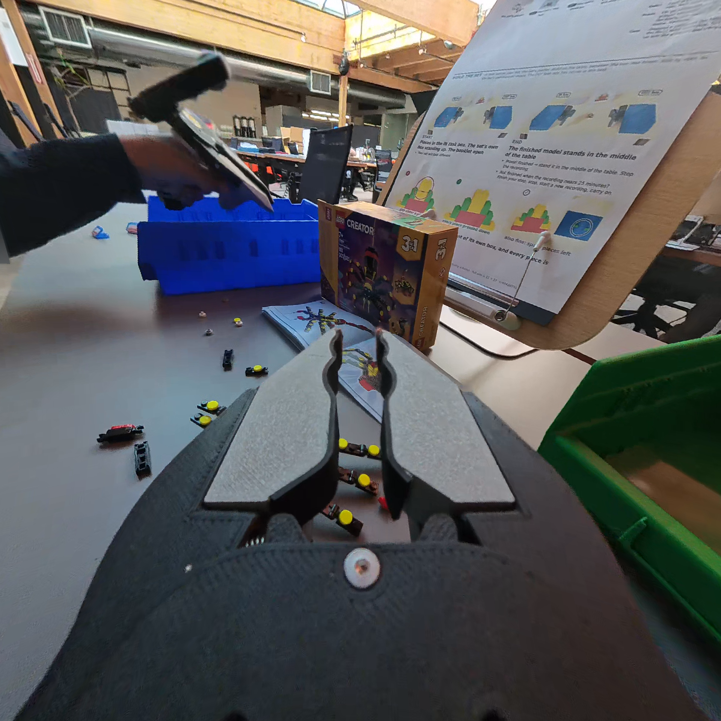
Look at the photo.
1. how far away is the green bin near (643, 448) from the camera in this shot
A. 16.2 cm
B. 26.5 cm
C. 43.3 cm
B
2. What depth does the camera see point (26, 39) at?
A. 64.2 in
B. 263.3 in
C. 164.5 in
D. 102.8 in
C
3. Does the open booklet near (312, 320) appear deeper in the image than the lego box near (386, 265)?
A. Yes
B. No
A
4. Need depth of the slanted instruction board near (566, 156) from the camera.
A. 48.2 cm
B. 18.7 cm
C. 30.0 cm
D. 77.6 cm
C
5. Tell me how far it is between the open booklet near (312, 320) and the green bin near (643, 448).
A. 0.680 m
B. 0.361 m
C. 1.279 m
B
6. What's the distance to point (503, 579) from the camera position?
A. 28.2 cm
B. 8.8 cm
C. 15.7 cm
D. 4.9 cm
D
